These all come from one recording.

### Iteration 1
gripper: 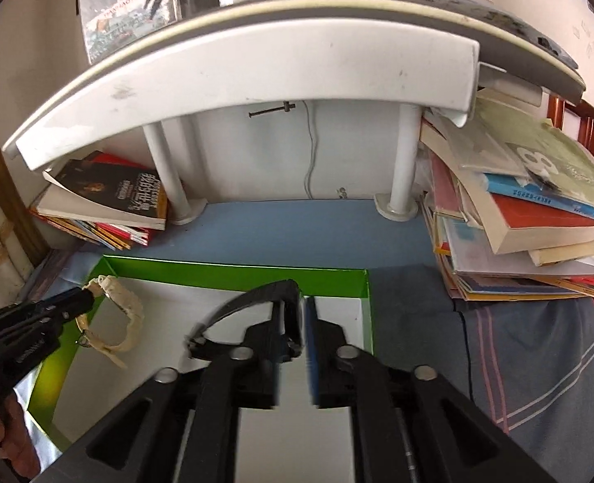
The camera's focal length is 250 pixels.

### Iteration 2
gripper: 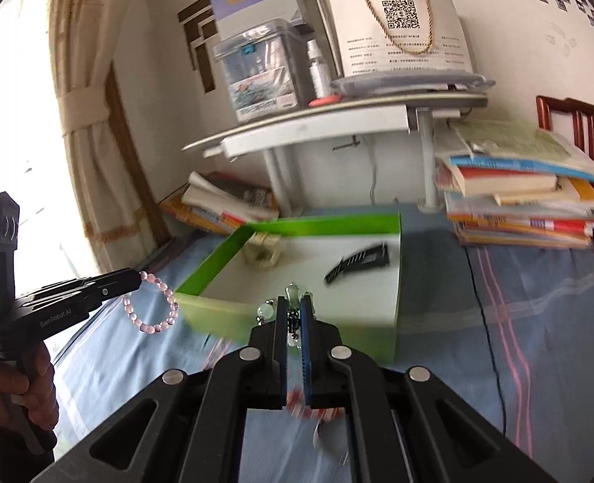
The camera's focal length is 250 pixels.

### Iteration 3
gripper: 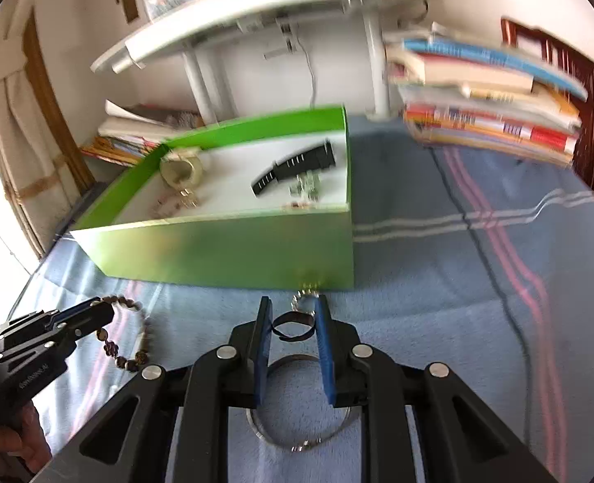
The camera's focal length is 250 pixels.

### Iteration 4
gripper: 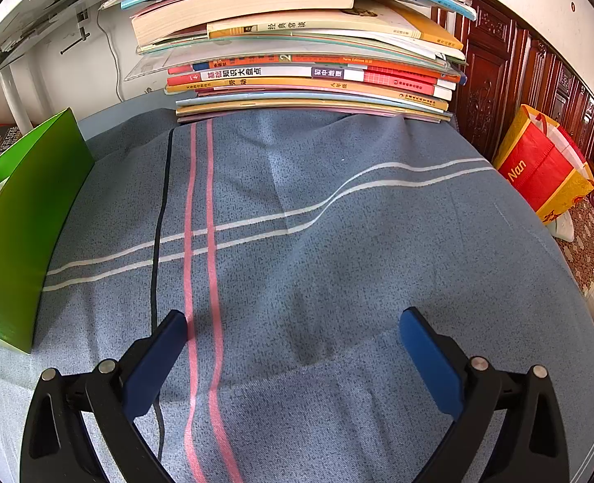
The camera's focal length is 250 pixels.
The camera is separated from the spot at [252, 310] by 4.5 inches.
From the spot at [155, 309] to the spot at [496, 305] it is 7.5 inches.
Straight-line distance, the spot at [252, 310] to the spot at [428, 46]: 9.6 inches.
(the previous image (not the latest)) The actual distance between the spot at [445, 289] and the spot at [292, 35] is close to 18.6 inches.
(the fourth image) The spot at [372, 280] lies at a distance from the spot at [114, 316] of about 5.5 inches.
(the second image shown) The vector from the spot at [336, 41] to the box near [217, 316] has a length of 19.1 inches.
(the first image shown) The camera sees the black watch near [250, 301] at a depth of 4.7 inches.
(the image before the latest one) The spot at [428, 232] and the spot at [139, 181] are 13.6 inches apart.
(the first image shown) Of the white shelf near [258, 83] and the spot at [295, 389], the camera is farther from the spot at [295, 389].
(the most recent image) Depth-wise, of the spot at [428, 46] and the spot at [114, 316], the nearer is the spot at [114, 316].
